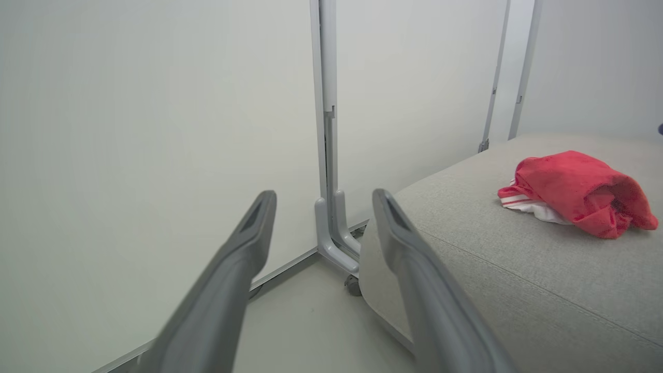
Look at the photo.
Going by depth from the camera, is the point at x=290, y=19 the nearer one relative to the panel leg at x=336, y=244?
Yes
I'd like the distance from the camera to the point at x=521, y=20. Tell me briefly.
From where the picture was taken, the point at x=521, y=20 is about 117.5 cm away.
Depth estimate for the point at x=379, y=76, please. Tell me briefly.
Measured from the camera, the point at x=379, y=76 is 78.1 cm away.
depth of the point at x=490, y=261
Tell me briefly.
The distance from the camera to the point at x=490, y=261 is 34.6 cm.
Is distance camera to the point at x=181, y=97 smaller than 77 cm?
Yes
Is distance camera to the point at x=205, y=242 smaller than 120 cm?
Yes
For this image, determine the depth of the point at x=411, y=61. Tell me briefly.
From where the picture was taken, the point at x=411, y=61 is about 85.3 cm away.
